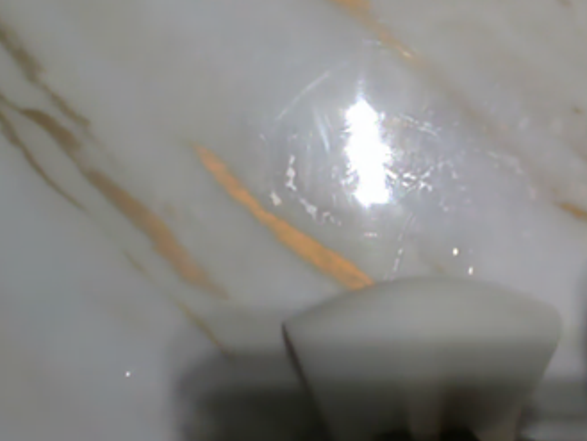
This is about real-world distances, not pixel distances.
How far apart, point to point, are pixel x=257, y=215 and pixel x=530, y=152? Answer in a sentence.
Pixel x=257, y=215 and pixel x=530, y=152 are 78 mm apart.
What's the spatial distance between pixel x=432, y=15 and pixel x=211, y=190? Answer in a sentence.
The real-world distance between pixel x=432, y=15 and pixel x=211, y=190 is approximately 78 mm.
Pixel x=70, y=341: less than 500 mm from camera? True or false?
True
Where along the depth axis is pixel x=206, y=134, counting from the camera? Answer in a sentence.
Along the camera's viewing axis, pixel x=206, y=134 is 225 mm out.
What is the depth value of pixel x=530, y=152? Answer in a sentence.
The distance between the lens and pixel x=530, y=152 is 226 mm.
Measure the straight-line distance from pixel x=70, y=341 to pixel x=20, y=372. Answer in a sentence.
In the real scene, pixel x=70, y=341 and pixel x=20, y=372 are separated by 16 mm, point to point.
